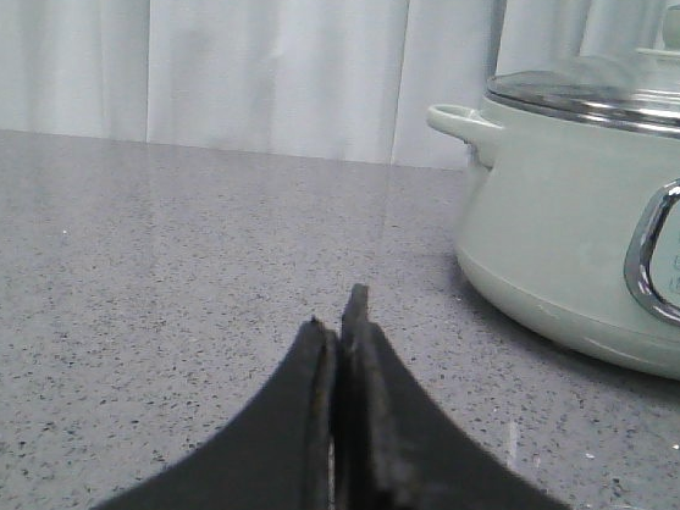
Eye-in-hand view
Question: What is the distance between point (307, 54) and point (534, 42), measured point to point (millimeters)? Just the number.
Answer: 276

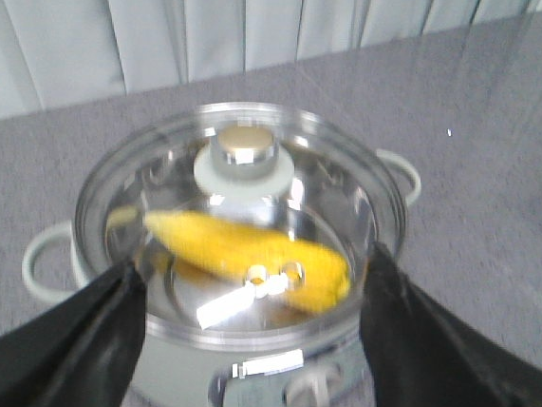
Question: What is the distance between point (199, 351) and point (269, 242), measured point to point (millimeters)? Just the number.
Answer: 125

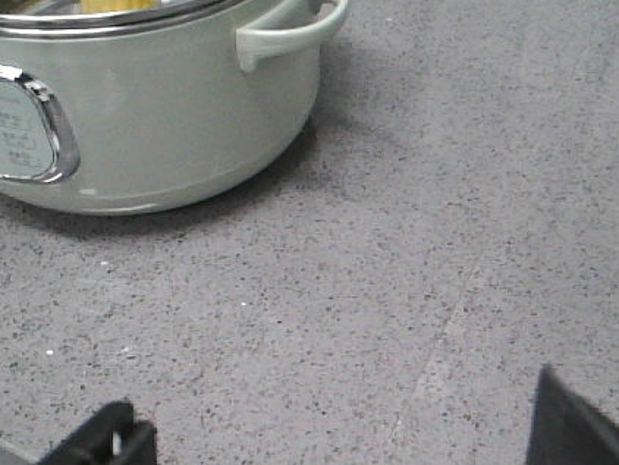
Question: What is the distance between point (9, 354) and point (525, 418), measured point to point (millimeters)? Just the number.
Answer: 263

